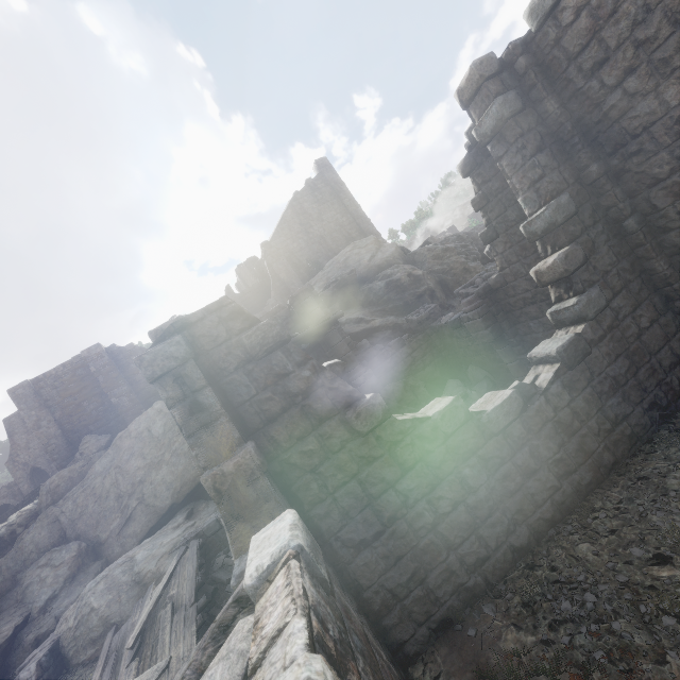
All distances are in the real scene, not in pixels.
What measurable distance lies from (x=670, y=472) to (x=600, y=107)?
676 centimetres

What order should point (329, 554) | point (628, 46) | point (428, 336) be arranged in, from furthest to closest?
point (428, 336)
point (628, 46)
point (329, 554)

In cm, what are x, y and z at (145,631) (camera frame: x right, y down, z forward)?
(-526, 787, 917)

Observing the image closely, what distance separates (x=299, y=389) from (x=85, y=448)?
2274 centimetres

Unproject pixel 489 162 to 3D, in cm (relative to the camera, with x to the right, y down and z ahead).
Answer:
(402, -479, 916)

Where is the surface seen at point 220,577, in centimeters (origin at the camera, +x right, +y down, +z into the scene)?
(-341, 678, 971)

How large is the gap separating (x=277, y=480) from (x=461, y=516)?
3051 millimetres

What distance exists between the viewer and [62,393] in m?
23.2

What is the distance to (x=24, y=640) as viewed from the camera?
1423 cm

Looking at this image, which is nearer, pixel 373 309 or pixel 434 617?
pixel 434 617

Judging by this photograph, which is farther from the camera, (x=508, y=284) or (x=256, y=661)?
(x=508, y=284)

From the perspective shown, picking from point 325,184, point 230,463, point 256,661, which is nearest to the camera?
point 256,661

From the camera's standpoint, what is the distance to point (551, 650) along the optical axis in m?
4.16

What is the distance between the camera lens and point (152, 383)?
4.82 meters

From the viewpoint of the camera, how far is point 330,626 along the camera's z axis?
1.23m

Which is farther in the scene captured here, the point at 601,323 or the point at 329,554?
the point at 601,323

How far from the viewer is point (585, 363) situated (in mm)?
6562

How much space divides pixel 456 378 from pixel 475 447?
1150 centimetres

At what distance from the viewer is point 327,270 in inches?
1066

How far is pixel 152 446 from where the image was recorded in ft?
63.2

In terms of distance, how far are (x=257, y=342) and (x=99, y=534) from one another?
767 inches

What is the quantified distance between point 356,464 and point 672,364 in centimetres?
691

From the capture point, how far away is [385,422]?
5.54m
